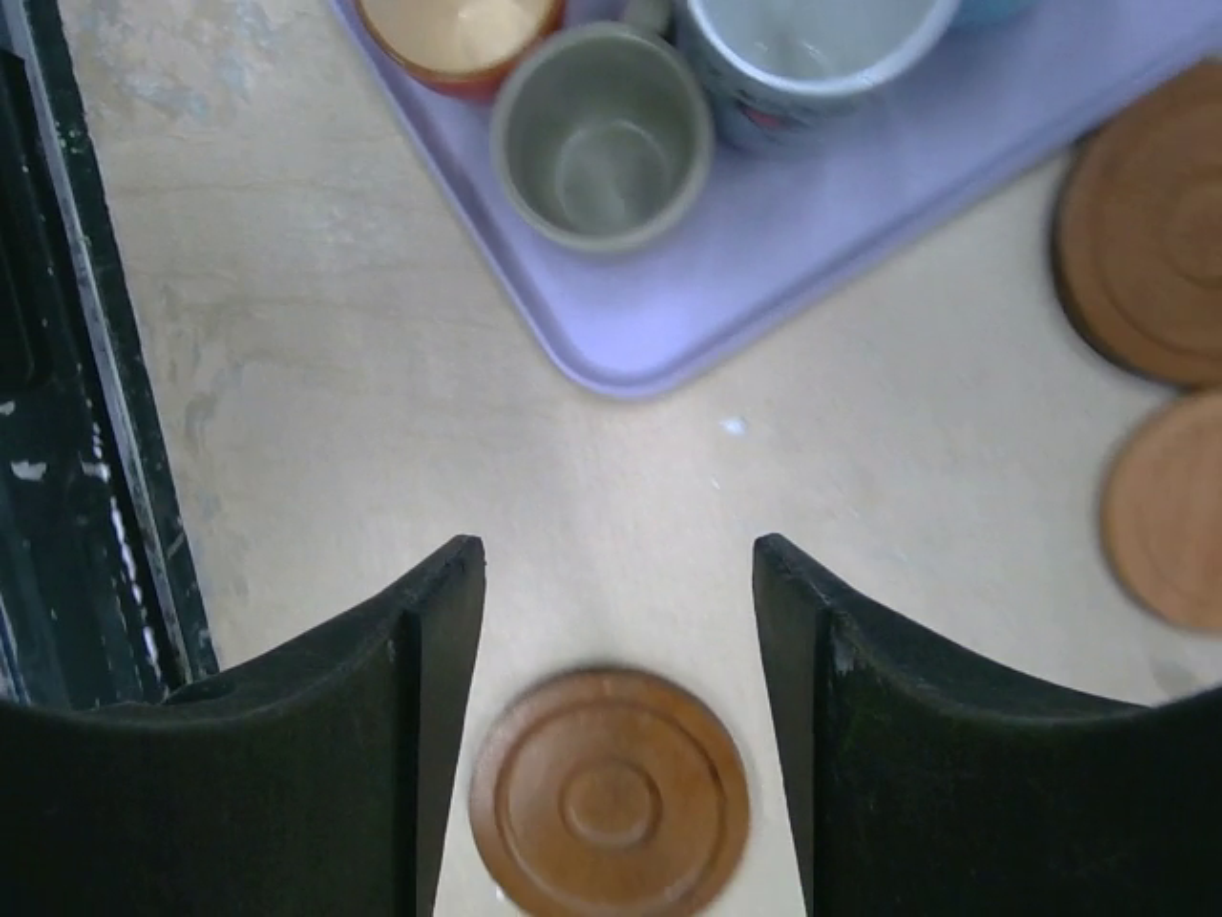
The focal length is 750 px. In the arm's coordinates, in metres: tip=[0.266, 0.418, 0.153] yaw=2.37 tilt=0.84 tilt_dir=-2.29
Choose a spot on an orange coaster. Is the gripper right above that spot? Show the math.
Orange coaster: pixel (608, 788)
Where the gripper would land: (643, 489)
Offset right in the picture: about -0.014 m
Offset up in the picture: about -0.114 m
Picture right, in the arm's axes = (cos(yaw), sin(yaw)) = (cos(2.37), sin(2.37)) = (-0.717, 0.697)
Picture up, in the arm's axes = (-sin(yaw), cos(yaw)) = (-0.697, -0.717)
Move = offset right * picture right + offset up * picture up = -0.014 * (-0.717, 0.697) + (-0.114) * (-0.697, -0.717) = (0.089, 0.072) m
New position = tip + move = (0.266, 0.418) + (0.089, 0.072) = (0.355, 0.490) m
Distance to move = sqrt(0.089^2 + 0.072^2) = 0.114 m
Lined up (within 0.02 m)? 0.114 >= 0.02, so no
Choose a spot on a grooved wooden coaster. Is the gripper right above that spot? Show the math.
Grooved wooden coaster: pixel (1165, 486)
Where the gripper would land: (643, 489)
Offset right in the picture: about 0.190 m
Offset up in the picture: about 0.002 m
Picture right, in the arm's axes = (cos(yaw), sin(yaw)) = (cos(2.37), sin(2.37)) = (-0.717, 0.697)
Picture up, in the arm's axes = (-sin(yaw), cos(yaw)) = (-0.697, -0.717)
Move = offset right * picture right + offset up * picture up = 0.190 * (-0.717, 0.697) + 0.002 * (-0.697, -0.717) = (-0.138, 0.131) m
New position = tip + move = (0.266, 0.418) + (-0.138, 0.131) = (0.128, 0.549) m
Distance to move = sqrt((-0.138)^2 + 0.131^2) = 0.190 m
Lined up (within 0.02 m)? 0.190 >= 0.02, so no
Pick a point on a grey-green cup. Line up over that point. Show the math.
Grey-green cup: pixel (600, 123)
Where the gripper would land: (643, 489)
Offset right in the picture: about -0.014 m
Offset up in the picture: about 0.133 m
Picture right, in the arm's axes = (cos(yaw), sin(yaw)) = (cos(2.37), sin(2.37)) = (-0.717, 0.697)
Picture up, in the arm's axes = (-sin(yaw), cos(yaw)) = (-0.697, -0.717)
Move = offset right * picture right + offset up * picture up = -0.014 * (-0.717, 0.697) + 0.133 * (-0.697, -0.717) = (-0.083, -0.105) m
New position = tip + move = (0.266, 0.418) + (-0.083, -0.105) = (0.183, 0.313) m
Distance to move = sqrt((-0.083)^2 + (-0.105)^2) = 0.134 m
Lined up to begin with (within 0.02 m)? 0.134 >= 0.02, so no
